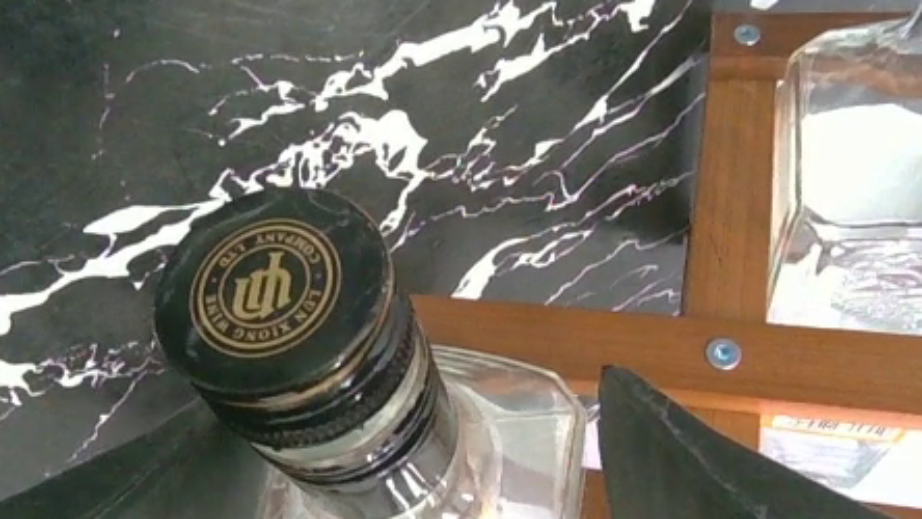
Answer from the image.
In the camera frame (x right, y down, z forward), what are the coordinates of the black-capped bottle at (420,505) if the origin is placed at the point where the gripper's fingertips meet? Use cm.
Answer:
(-0.2, 2.0, -1.2)
